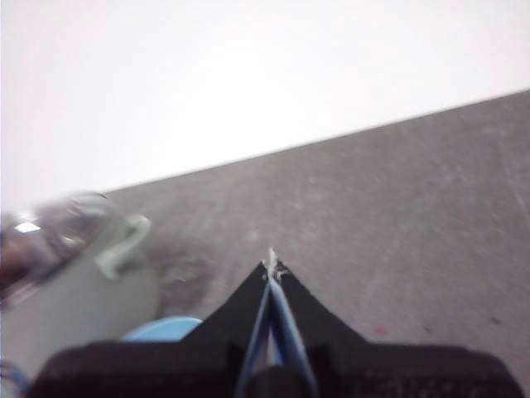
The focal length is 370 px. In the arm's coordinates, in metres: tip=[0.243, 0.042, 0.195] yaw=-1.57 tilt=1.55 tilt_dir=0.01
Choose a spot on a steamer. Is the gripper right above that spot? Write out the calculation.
Steamer: pixel (66, 289)
Going straight down, the gripper lands: below the image
Error right in the image ≈ -0.188 m
Error up in the image ≈ 0.138 m
Image right, in the arm's axes = (cos(yaw), sin(yaw)) = (cos(-1.57), sin(-1.57)) = (0.001, -1.000)
Image up, in the arm's axes = (-sin(yaw), cos(yaw)) = (1.000, 0.001)
Move = error right * image right + error up * image up = -0.188 * (0.001, -1.000) + 0.138 * (1.000, 0.001) = (0.138, 0.188) m
Target = tip + move = (0.243, 0.042) + (0.138, 0.188) = (0.381, 0.230) m
Length of the move = sqrt(0.138^2 + 0.188^2) = 0.233 m
Lined up (within 0.02 m)? 0.233 >= 0.02, so no
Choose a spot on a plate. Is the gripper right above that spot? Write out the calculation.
Plate: pixel (161, 329)
Going straight down, the gripper lands: below the image
Error right in the image ≈ -0.134 m
Error up in the image ≈ 0.146 m
Image right, in the arm's axes = (cos(yaw), sin(yaw)) = (cos(-1.57), sin(-1.57)) = (0.001, -1.000)
Image up, in the arm's axes = (-sin(yaw), cos(yaw)) = (1.000, 0.001)
Move = error right * image right + error up * image up = -0.134 * (0.001, -1.000) + 0.146 * (1.000, 0.001) = (0.146, 0.134) m
Target = tip + move = (0.243, 0.042) + (0.146, 0.134) = (0.389, 0.176) m
Length of the move = sqrt(0.146^2 + 0.134^2) = 0.198 m
Lined up (within 0.02 m)? 0.198 >= 0.02, so no
